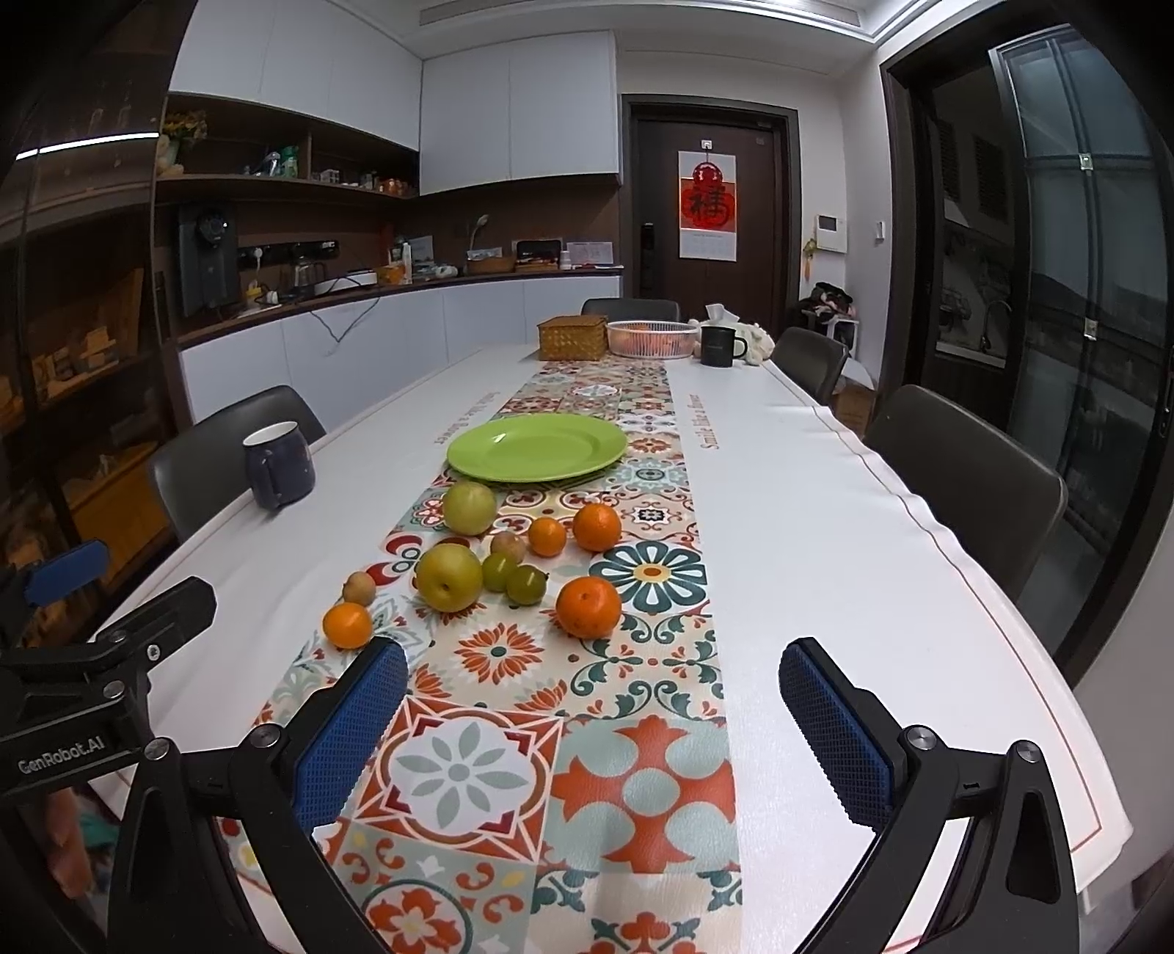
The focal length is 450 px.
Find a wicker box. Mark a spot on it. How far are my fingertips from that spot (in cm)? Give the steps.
Where the fingertips would meet: pixel (597, 630), depth ≈ 12.9 cm
Wicker box: pixel (569, 336), depth ≈ 107.7 cm
Ahead = object depth - fingertip depth = 107.7 - 12.9 = 94.8 cm
Right of the fingertips ≈ -6.3 cm
Down from the fingertips ≈ -45.8 cm
Straight-line distance = √(ahead² + right² + down²) = √(94.8² + (-6.3)² + (-45.8)²) = 105.5 cm
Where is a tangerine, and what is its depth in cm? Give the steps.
Pixel: (588, 610)
Edge pixels: (555, 607), (621, 607)
Span in pixels = 621 - 555 = 66 px
Real span ≈ 4.1 cm
Depth = focal length × real span / span in pixels = 450 × 4.1 / 66 = 28.0 cm
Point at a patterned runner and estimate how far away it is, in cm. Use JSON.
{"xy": [544, 800], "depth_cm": 18.7}
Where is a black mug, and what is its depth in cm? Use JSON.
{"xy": [279, 465], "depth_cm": 43.4}
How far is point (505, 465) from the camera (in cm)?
52.2
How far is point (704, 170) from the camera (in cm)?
198.2
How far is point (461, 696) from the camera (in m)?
0.244
